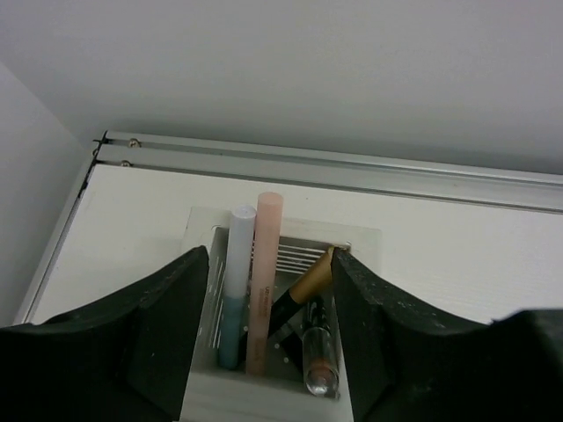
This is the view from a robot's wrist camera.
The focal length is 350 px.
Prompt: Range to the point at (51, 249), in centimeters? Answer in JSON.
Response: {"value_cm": 34.8}

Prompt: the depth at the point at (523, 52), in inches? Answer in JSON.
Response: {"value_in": 10.1}

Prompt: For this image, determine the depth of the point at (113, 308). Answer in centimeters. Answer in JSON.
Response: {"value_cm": 8.3}

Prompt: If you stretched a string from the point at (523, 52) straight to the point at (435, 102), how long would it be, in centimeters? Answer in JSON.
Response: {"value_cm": 7.3}

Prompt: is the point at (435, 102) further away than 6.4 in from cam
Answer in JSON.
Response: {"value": true}

